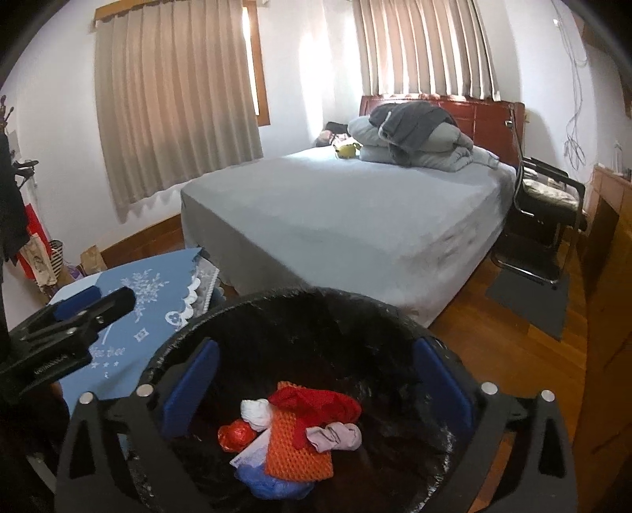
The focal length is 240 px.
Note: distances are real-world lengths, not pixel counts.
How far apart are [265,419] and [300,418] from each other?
2.07 inches

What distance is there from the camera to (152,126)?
1.459 m

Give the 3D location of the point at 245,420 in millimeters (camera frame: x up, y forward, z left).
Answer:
(-215, 286, 102)

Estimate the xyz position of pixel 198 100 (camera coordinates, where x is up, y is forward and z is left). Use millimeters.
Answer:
(1526, 1609, 1071)

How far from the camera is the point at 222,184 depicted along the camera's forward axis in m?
1.260

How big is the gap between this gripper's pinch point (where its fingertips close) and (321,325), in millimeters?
193

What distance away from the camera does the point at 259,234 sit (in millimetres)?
686

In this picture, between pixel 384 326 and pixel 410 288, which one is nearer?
pixel 384 326

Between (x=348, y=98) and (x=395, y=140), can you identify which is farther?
(x=348, y=98)

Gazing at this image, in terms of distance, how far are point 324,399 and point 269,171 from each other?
1.396 m

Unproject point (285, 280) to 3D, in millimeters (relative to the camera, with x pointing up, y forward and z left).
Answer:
(-27, 577, 74)

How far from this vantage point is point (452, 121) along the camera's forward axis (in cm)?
113.4

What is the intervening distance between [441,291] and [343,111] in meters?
2.830

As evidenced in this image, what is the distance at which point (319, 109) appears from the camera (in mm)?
2569

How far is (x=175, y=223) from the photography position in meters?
2.027

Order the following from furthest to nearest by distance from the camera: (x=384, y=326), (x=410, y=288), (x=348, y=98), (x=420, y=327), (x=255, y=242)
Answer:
(x=348, y=98) > (x=255, y=242) > (x=410, y=288) > (x=384, y=326) > (x=420, y=327)

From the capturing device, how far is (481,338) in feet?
2.555

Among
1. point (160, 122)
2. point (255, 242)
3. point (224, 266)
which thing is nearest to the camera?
point (255, 242)

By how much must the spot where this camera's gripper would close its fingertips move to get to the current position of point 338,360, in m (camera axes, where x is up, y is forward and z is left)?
(-0.092, 0.194, -0.029)

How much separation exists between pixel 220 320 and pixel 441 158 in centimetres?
133.1

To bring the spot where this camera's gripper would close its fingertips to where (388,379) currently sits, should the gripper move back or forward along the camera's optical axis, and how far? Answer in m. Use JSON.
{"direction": "forward", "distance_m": 0.139}

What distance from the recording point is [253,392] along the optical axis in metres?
0.315

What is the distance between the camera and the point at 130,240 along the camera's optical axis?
177.9cm

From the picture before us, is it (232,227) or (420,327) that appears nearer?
(420,327)

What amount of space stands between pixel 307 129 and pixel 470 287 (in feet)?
8.298

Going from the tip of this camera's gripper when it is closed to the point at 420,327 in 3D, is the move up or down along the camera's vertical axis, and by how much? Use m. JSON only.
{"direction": "down", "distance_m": 0.028}

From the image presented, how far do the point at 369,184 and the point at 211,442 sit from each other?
0.984 meters
